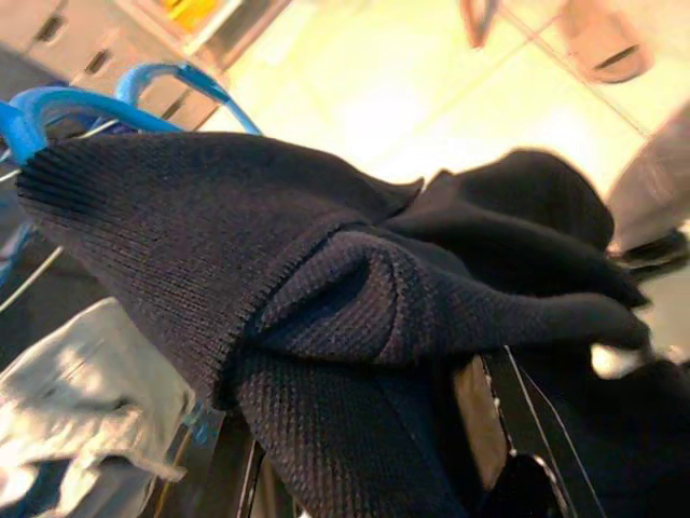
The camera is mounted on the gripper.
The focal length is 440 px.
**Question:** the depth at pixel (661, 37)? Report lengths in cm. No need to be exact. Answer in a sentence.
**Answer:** Seen from the camera, pixel (661, 37) lies at a depth of 87 cm.

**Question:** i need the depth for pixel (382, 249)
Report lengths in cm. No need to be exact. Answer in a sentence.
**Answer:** The distance between the lens and pixel (382, 249) is 7 cm.

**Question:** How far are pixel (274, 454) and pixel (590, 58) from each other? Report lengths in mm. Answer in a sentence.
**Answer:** The direct distance between pixel (274, 454) and pixel (590, 58) works out to 1117 mm.

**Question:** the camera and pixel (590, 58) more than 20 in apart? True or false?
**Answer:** true

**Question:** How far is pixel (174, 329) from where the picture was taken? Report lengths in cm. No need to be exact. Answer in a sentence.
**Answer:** Measured from the camera, pixel (174, 329) is 7 cm away.

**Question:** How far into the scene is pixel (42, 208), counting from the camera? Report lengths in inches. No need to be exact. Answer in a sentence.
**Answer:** Relative to the camera, pixel (42, 208) sits at a depth of 3 in.

